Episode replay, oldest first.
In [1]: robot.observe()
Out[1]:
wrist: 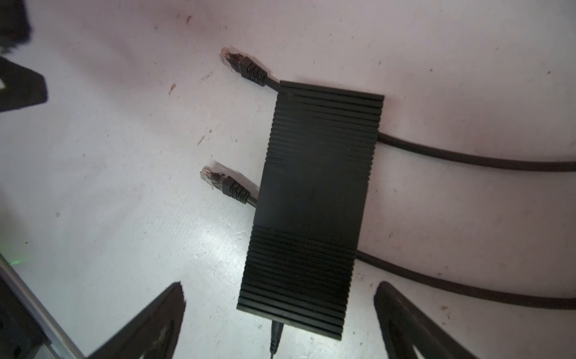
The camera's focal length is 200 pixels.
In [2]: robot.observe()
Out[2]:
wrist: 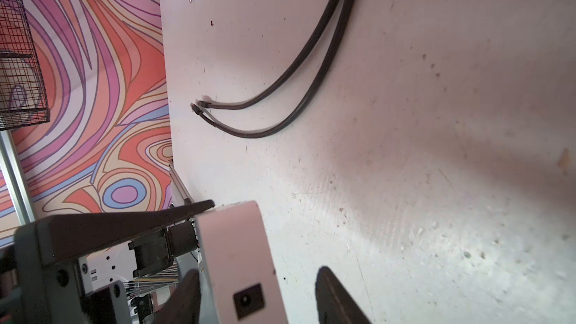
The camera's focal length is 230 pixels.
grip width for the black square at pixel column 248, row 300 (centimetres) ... 1.0
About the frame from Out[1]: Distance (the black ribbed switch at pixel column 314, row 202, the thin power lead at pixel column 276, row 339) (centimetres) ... 9.7
